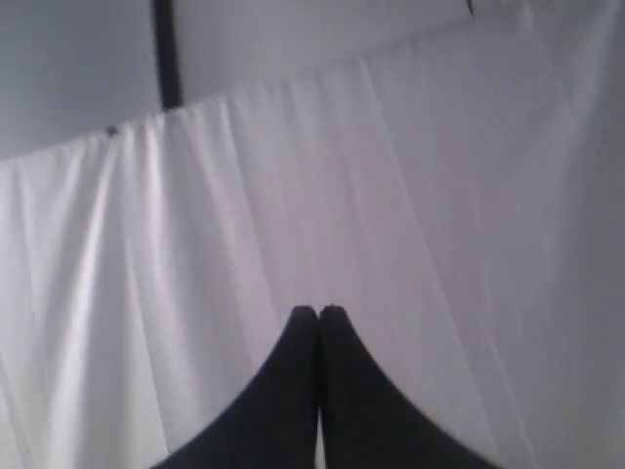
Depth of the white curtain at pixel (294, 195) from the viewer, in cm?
In camera coordinates, the white curtain at pixel (294, 195) has a depth of 79.6 centimetres.
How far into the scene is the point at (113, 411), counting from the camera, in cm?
The depth of the point at (113, 411) is 81.8 centimetres.
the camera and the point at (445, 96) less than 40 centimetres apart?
No.
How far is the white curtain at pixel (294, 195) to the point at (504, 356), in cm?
The vector from the white curtain at pixel (294, 195) to the point at (504, 356) has a length of 40.0 centimetres.
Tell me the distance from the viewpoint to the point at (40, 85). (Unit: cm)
Looking through the camera, the point at (40, 85) is about 86.2 centimetres away.
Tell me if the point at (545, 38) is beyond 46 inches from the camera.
No.
